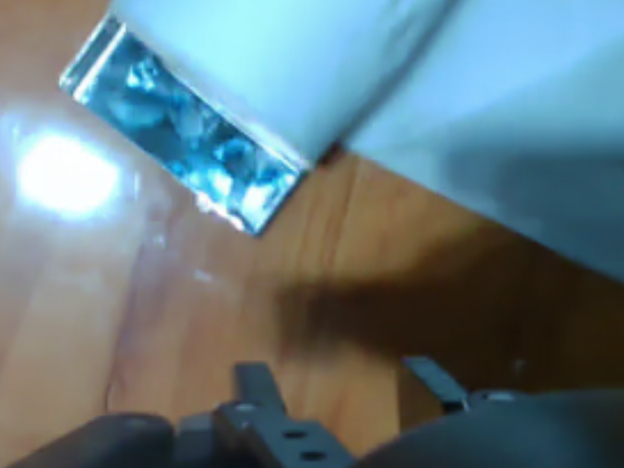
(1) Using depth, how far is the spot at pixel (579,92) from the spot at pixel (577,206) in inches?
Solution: 1.8 inches
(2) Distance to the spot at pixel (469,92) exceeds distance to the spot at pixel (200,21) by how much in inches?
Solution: 4.3 inches
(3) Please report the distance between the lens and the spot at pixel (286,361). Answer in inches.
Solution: 16.7 inches
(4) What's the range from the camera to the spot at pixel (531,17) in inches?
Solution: 16.4 inches
